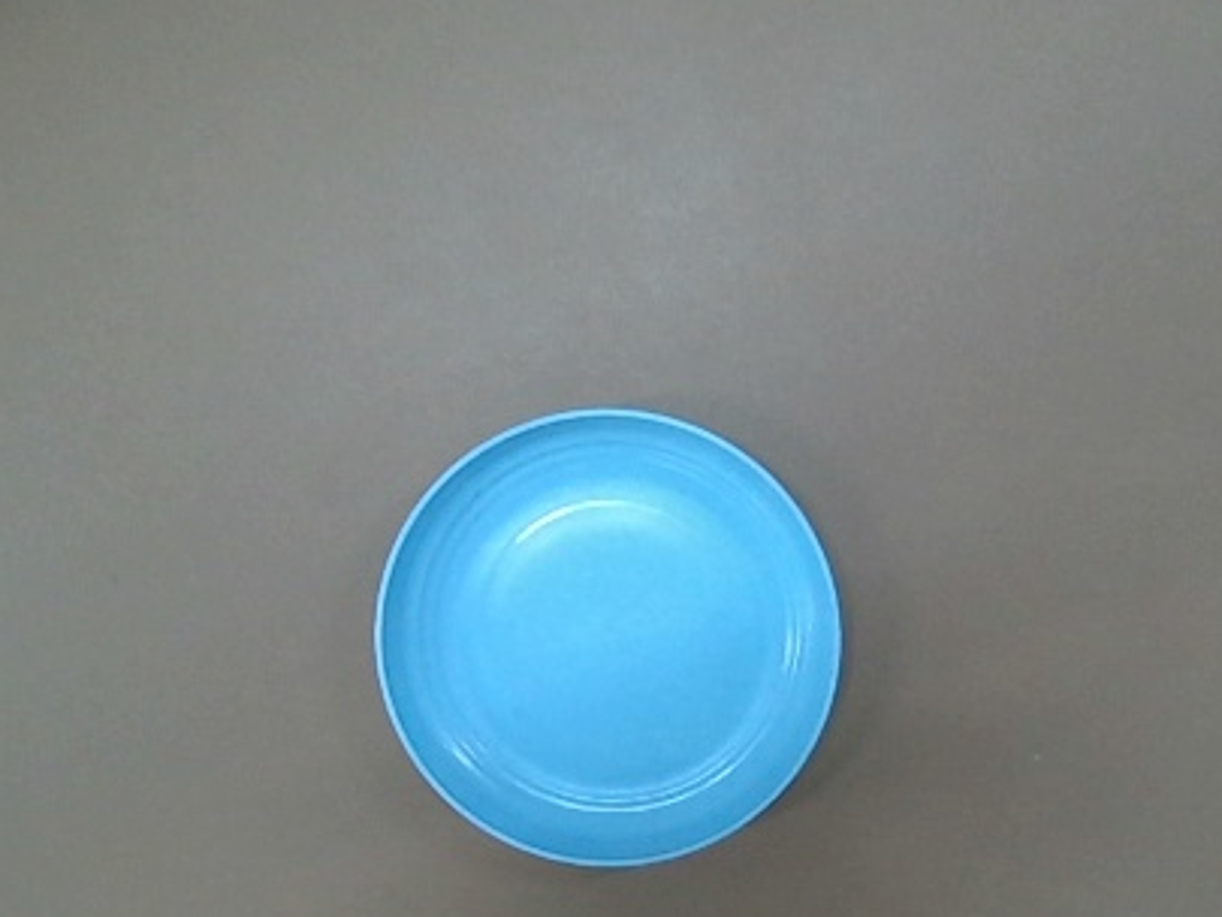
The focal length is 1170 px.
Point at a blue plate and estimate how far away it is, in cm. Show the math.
Pixel: (607, 613)
Endpoints: (375, 637), (840, 637)
Span in the image = 840 - 375 = 465 px
True span ≈ 19.9 cm
Depth = focal length · true span / span in the image = 1170 · 19.9 / 465 = 50.1 cm
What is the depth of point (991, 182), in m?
0.492
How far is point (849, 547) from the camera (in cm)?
51.3
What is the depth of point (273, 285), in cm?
49.9
